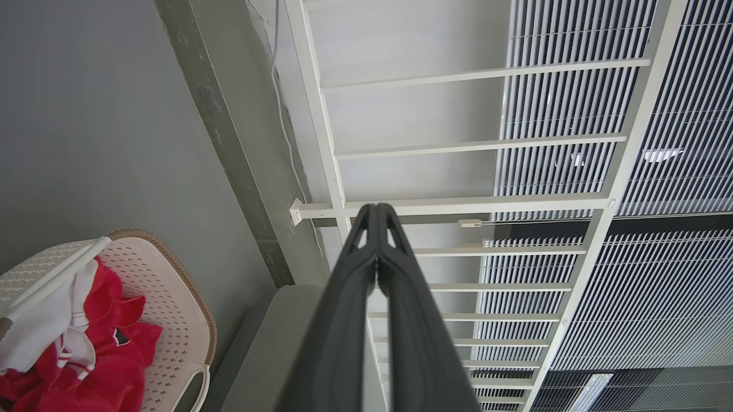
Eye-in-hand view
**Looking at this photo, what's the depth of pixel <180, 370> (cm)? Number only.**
43

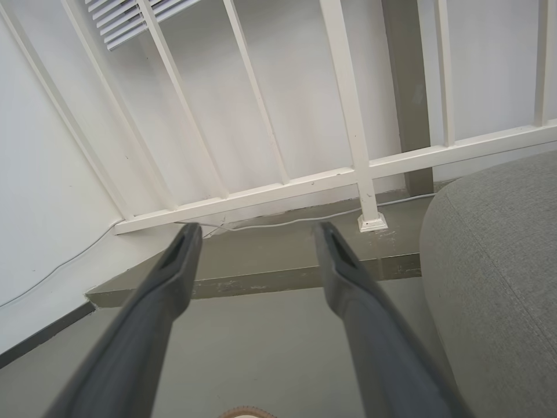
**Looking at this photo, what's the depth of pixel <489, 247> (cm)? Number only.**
32

